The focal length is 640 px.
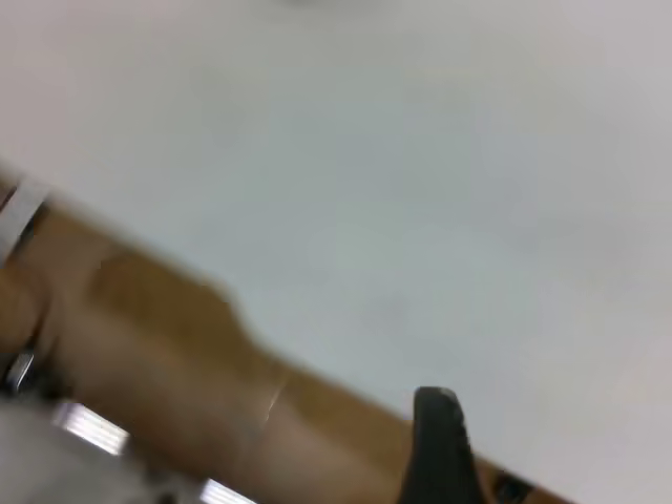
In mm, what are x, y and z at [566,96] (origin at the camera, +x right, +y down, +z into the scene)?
(196, -134, 534)

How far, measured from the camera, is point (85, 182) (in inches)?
20.54

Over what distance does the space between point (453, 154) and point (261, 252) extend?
175mm

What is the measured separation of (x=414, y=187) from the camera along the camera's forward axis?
518 millimetres

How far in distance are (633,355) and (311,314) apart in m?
0.244

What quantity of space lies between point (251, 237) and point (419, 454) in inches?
16.49

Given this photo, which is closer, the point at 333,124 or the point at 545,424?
the point at 545,424

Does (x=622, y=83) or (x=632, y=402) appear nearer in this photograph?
(x=632, y=402)

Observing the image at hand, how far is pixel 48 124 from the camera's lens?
534 millimetres

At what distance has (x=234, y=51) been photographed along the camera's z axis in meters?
0.547

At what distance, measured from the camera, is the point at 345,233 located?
0.509 metres

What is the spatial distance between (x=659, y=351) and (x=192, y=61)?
439 millimetres

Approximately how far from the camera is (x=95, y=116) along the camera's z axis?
0.536m

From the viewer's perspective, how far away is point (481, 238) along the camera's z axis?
50.7 centimetres

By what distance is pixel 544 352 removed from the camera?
0.485 meters

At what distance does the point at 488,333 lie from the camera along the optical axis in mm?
489

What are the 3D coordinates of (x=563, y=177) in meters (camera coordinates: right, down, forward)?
(0.188, -0.064, 0.518)

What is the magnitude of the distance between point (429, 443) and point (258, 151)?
17.57 inches

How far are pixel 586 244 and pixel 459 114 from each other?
0.477ft

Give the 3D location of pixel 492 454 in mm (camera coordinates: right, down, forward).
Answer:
(118, 143, 466)
